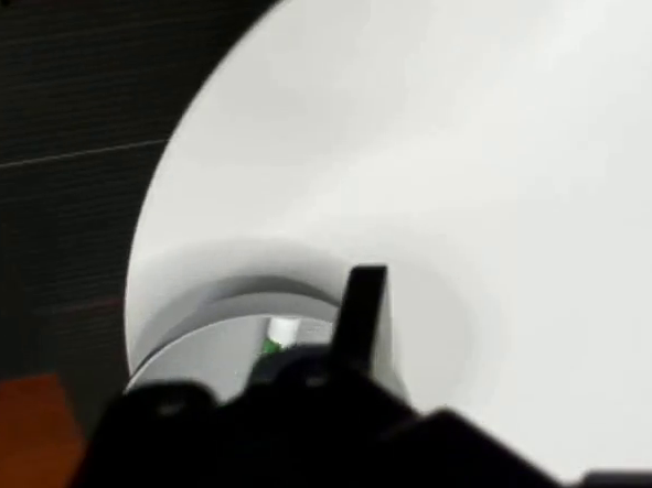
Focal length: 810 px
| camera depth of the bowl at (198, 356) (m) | 0.530 |
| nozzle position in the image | Can't see any nozzle. |
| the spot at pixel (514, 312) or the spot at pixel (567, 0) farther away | spot at pixel (514, 312) |
